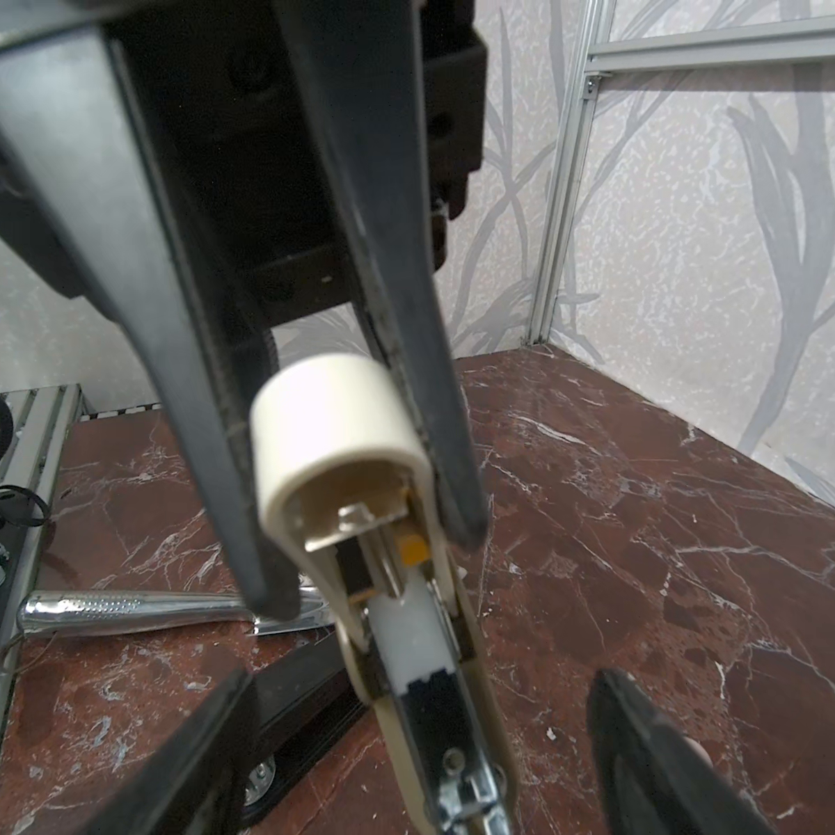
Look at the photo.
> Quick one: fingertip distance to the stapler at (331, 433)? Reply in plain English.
Distance from the claw tips to the stapler at (331, 433) is estimated at 64 millimetres.
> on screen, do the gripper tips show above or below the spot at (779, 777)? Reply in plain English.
In the picture, the gripper tips are above the spot at (779, 777).
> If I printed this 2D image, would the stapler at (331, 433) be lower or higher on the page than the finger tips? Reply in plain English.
The stapler at (331, 433) is higher in the 2D image.
